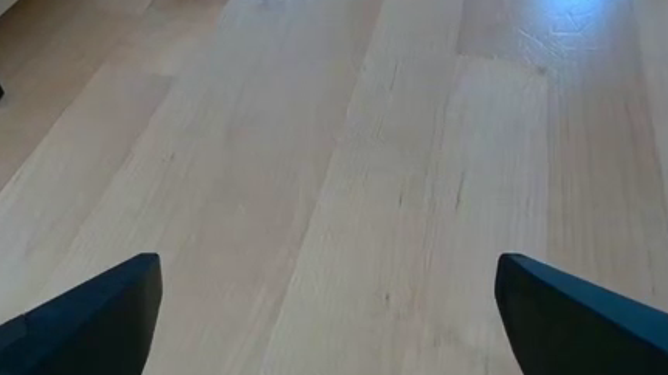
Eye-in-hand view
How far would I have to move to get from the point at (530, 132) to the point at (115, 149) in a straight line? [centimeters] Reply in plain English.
The distance is about 19.8 cm.

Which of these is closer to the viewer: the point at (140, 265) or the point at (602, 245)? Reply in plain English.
The point at (140, 265) is nearer.

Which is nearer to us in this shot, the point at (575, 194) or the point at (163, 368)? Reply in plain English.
Going with the point at (163, 368).

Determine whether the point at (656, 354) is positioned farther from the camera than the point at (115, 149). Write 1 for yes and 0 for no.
0

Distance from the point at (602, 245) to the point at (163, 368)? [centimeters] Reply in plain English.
It's about 17.5 cm.

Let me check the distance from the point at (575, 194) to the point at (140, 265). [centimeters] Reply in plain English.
Close to 19.4 cm.

